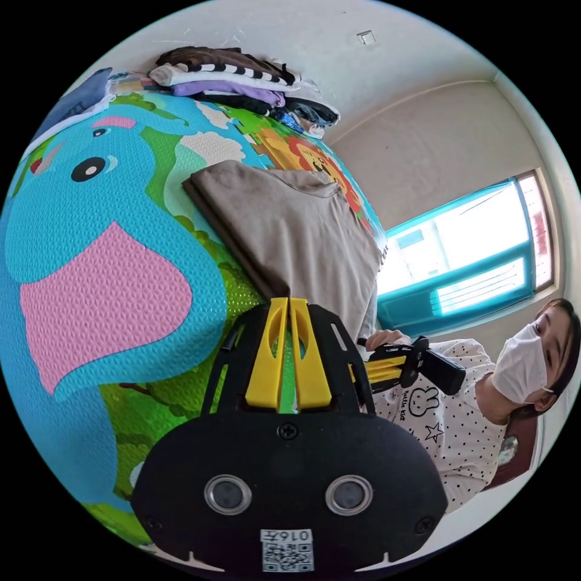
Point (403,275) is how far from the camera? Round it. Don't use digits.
two hundred twenty-four centimetres
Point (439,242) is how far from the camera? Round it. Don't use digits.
one hundred seventy-one centimetres
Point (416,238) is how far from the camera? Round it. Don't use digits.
one hundred eighty-seven centimetres
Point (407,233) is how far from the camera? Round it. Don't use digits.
one hundred ninety centimetres
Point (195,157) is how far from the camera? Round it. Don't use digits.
twenty centimetres
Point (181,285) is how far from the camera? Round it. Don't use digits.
sixteen centimetres
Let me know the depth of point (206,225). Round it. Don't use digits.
nineteen centimetres
